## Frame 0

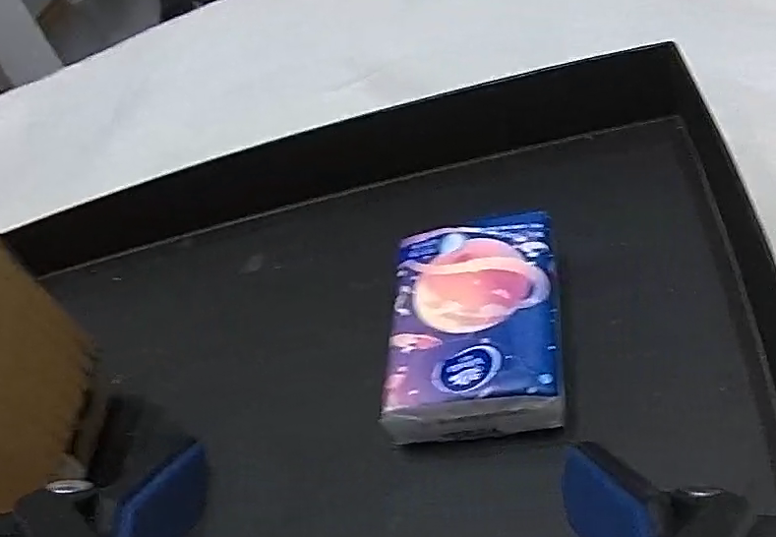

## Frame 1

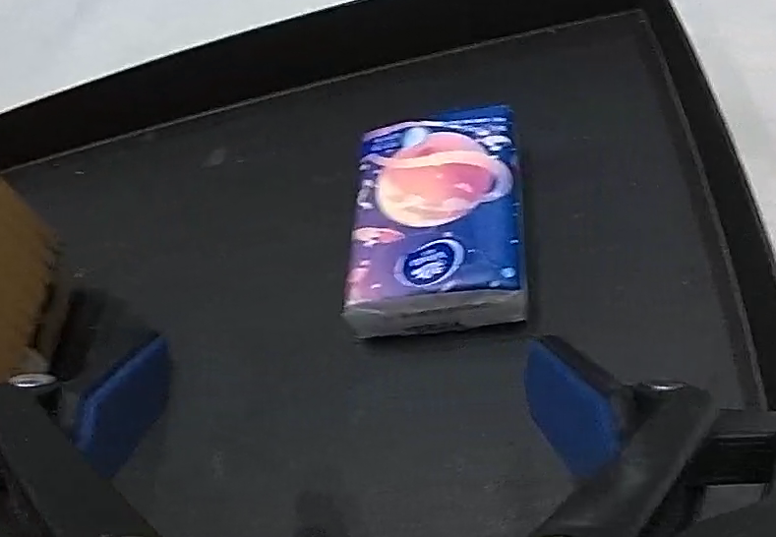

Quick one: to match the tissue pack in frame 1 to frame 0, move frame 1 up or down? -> down
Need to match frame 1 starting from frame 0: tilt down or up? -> down
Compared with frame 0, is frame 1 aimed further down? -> yes
